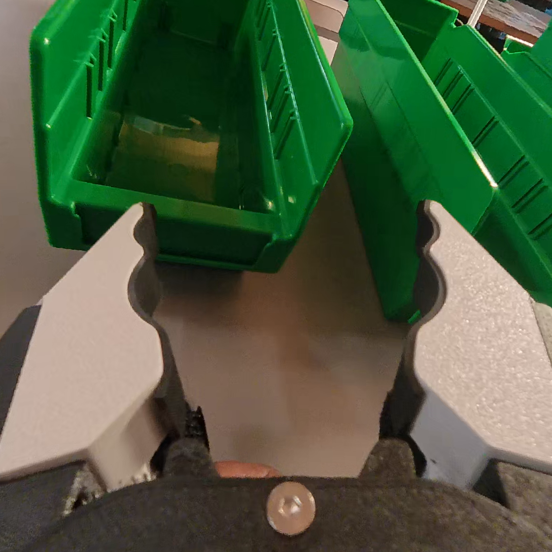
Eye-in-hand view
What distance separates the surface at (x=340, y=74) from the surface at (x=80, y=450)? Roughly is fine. roughly 0.33 m
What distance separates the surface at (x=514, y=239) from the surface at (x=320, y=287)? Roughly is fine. roughly 0.13 m
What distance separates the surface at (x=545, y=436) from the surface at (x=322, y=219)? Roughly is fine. roughly 0.21 m
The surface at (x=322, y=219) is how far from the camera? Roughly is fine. roughly 0.26 m
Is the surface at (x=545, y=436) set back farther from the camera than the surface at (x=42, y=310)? no
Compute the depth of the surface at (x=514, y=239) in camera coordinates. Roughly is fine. roughly 0.24 m
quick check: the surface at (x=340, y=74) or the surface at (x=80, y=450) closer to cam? the surface at (x=80, y=450)
